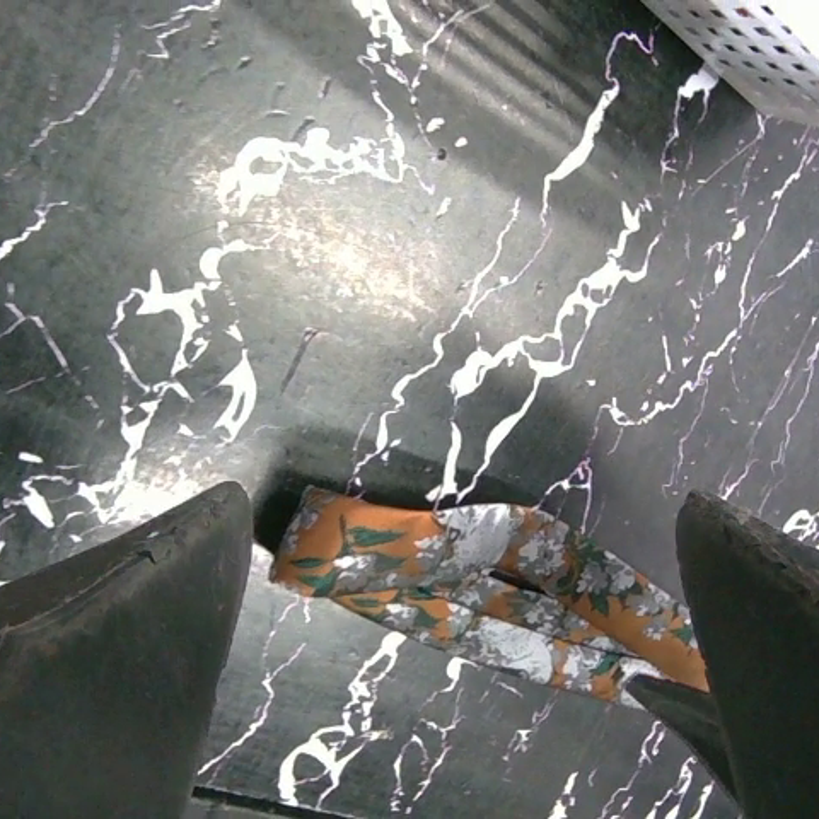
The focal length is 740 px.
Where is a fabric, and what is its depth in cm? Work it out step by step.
Pixel: (483, 579)
Opposite edges: (477, 661), (530, 509)
Apparent span = sqrt((530 - 477)^2 + (661 - 509)^2) = 161 px
True span: about 6.9 cm
Depth = focal length * true span / apparent span = 740 * 6.9 / 161 = 31.7 cm
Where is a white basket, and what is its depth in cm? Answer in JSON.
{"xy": [775, 60], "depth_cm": 26.3}
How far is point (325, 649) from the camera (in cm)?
28.5
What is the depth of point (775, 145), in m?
0.335
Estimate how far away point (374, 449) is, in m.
0.278
